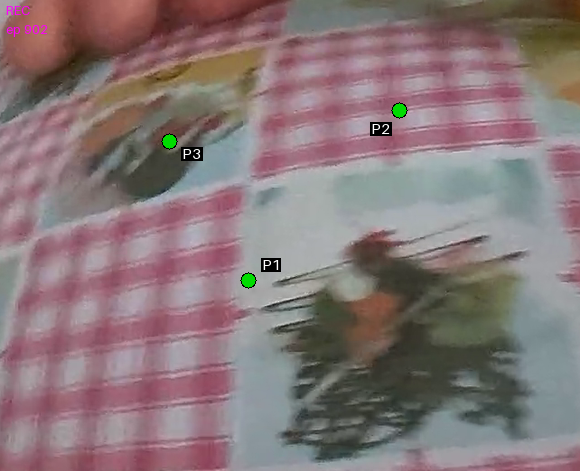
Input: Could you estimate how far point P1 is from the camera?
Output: 8.3 in.
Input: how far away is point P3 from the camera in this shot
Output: 10.9 in.
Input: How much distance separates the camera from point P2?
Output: 9.5 in.
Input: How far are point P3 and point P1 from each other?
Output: 4.1 in.
